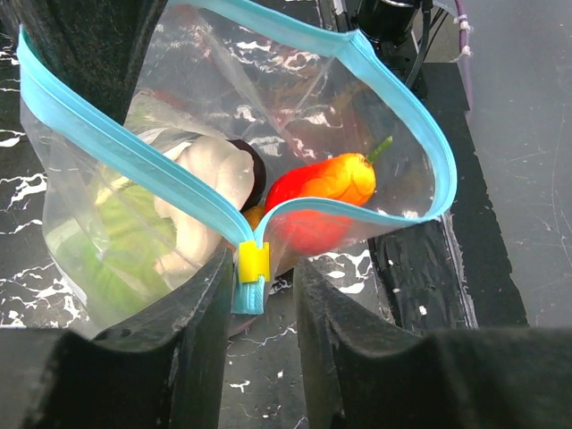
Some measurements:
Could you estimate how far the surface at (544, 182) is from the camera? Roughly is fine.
It's roughly 41 cm from the lens.

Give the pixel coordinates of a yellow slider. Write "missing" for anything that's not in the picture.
(253, 261)

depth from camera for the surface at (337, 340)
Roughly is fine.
8 cm.

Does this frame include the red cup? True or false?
False.

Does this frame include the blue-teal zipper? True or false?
True.

